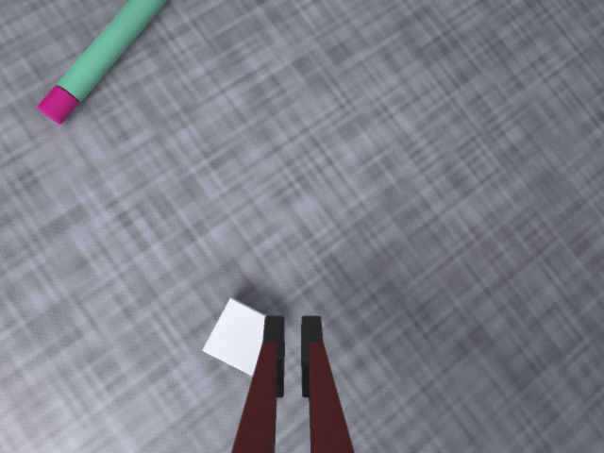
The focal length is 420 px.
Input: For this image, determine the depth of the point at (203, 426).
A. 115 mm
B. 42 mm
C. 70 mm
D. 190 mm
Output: D
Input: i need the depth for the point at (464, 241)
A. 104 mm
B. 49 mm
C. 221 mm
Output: C
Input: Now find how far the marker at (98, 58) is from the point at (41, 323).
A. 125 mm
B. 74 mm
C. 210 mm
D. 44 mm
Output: A
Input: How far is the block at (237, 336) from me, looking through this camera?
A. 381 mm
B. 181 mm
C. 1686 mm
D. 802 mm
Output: B
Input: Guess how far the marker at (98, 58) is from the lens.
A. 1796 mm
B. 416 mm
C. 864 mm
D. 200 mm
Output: D
